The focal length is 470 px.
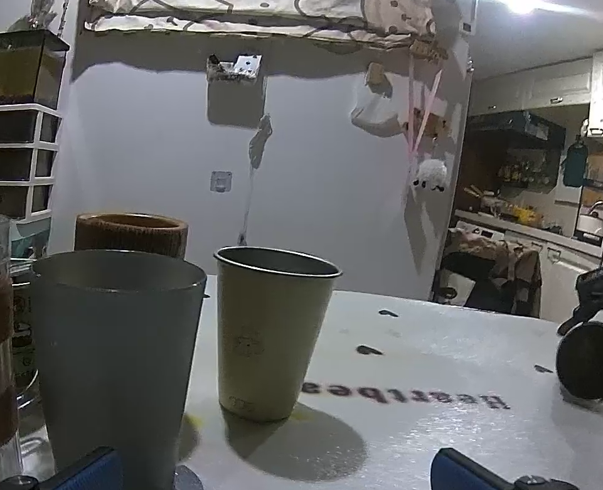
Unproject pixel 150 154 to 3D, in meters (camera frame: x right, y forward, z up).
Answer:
(-0.398, 1.203, 0.254)

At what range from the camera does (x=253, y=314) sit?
273 mm

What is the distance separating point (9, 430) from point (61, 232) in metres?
1.15

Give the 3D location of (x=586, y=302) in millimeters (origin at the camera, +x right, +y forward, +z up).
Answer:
(287, 408, -44)

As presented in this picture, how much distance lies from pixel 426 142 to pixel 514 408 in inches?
40.69

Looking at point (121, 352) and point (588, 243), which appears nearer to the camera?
point (121, 352)

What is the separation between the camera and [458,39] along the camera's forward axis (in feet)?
4.17

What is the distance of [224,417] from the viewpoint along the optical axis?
0.29 metres

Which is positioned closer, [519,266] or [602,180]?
[519,266]

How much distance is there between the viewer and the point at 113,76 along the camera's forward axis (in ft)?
3.77

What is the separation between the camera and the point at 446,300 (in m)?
1.44

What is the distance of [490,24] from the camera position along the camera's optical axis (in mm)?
2214

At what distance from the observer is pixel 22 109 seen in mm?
929

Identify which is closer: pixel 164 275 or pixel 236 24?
pixel 164 275

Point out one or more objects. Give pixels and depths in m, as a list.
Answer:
- grey tapered tumbler (115, 381): 0.168 m

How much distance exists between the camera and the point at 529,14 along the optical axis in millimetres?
1939

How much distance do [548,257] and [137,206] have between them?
2.07 m

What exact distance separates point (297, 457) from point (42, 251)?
113.4cm
